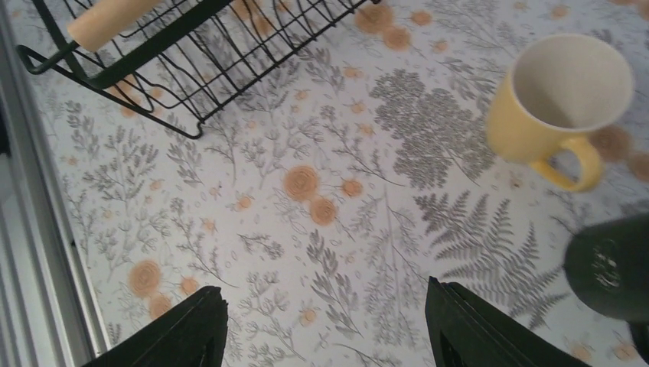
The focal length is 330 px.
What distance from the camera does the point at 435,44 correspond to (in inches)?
14.71

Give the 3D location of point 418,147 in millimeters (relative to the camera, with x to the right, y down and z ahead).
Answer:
(97, -41, 347)

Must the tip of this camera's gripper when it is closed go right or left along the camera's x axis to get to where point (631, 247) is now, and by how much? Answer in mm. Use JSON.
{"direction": "right", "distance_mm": 201}

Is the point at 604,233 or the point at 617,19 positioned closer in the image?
the point at 604,233

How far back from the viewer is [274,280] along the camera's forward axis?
337mm

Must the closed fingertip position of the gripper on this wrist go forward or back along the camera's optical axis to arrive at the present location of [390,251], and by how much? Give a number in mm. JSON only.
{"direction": "forward", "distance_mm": 230}

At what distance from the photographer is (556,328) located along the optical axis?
11.23 inches

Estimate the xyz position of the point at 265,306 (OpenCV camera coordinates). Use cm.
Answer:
(-6.1, 12.1, 33.2)

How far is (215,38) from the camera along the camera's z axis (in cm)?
42.9

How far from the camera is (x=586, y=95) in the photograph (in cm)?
26.8

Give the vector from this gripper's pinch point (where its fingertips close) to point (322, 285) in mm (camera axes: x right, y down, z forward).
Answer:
(-5, 65, 233)

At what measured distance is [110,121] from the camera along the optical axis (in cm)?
42.4

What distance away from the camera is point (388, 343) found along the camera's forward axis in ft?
1.00

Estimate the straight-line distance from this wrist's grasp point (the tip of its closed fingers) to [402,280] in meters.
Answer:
0.24

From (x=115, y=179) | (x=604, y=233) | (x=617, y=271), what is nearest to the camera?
(x=617, y=271)

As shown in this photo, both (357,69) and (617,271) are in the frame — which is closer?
(617,271)

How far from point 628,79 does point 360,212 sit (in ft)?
0.76

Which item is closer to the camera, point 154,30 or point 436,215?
point 436,215

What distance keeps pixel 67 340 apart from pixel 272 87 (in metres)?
0.36

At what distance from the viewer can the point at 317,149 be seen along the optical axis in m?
0.36

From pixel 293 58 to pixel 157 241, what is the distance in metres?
0.27

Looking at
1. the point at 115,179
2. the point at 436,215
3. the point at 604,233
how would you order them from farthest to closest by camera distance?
the point at 115,179
the point at 436,215
the point at 604,233

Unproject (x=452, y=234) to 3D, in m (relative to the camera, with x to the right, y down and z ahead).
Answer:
(0.123, 0.047, 0.319)

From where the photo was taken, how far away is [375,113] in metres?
0.36

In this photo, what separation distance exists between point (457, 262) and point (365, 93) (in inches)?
8.05

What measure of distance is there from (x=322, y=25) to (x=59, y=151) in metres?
0.38

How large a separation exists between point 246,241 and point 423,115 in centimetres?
23.4
